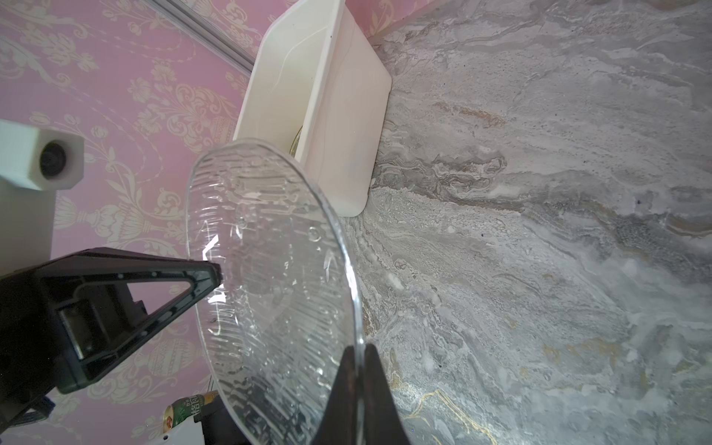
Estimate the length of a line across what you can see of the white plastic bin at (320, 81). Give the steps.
Actual size ≈ 26.8 cm
Edge pixels: (247, 87), (383, 116)
Size in pixels = √((383 − 247)² + (116 − 87)²) = 139 px
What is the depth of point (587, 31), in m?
0.306
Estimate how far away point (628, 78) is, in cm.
27.3
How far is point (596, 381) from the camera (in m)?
0.240
